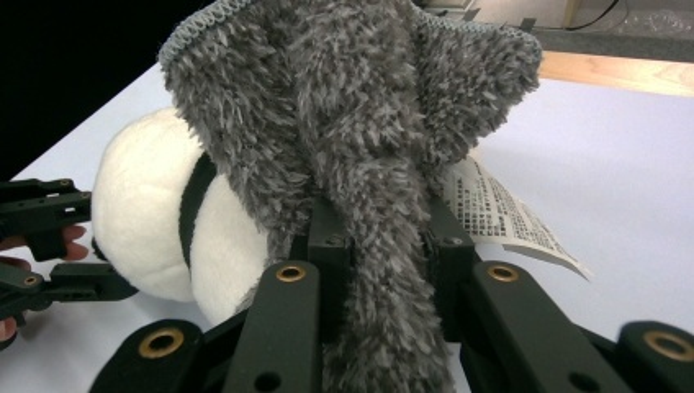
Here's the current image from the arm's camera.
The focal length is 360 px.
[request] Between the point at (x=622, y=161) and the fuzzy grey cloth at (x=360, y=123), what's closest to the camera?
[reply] fuzzy grey cloth at (x=360, y=123)
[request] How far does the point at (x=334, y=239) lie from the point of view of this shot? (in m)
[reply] 0.079
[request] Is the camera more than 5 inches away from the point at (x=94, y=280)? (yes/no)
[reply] Yes
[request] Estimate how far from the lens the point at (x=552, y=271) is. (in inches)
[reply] 8.0
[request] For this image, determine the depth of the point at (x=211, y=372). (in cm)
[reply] 6.0
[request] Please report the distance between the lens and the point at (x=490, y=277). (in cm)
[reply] 6.9
